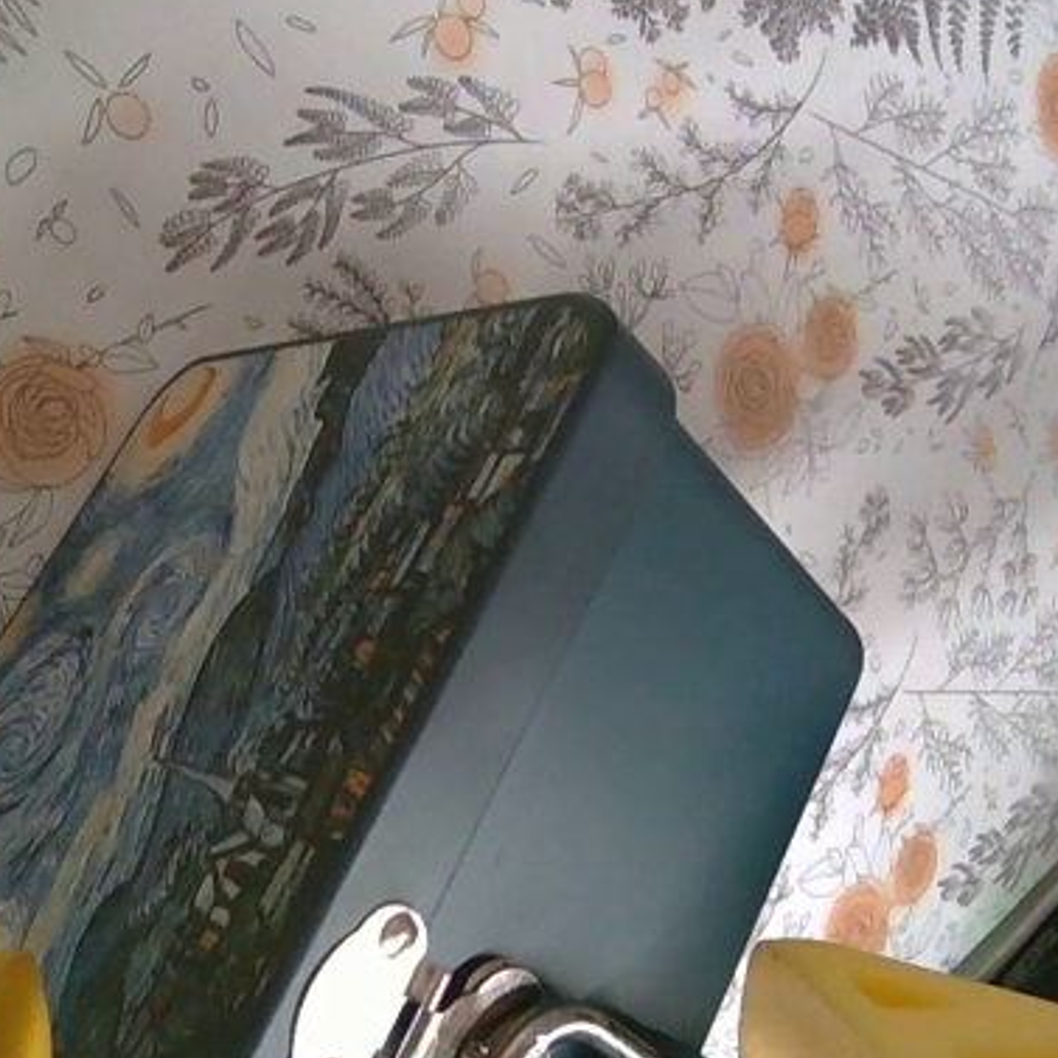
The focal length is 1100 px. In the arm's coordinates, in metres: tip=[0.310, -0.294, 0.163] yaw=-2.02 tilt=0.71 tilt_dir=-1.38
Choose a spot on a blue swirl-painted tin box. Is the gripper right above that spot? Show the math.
Blue swirl-painted tin box: at (405, 618)
Where the gripper would land: (229, 895)
Error right in the picture ≈ 0.022 m
Error up in the picture ≈ 0.030 m
Picture right, in the arm's axes = (cos(yaw), sin(yaw)) = (cos(-2.02), sin(-2.02)) = (-0.434, -0.901)
Picture up, in the arm's axes = (-sin(yaw), cos(yaw)) = (0.901, -0.434)
Move = error right × picture right + error up × picture up = 0.022 × (-0.434, -0.901) + 0.030 × (0.901, -0.434) = (0.017, -0.033) m
Target = tip + move = (0.310, -0.294) + (0.017, -0.033) = (0.327, -0.327) m
Distance to move = √(0.017² + (-0.033)²) = 0.037 m
Lined up (within 0.02 m)? 0.037 ≥ 0.02, so no
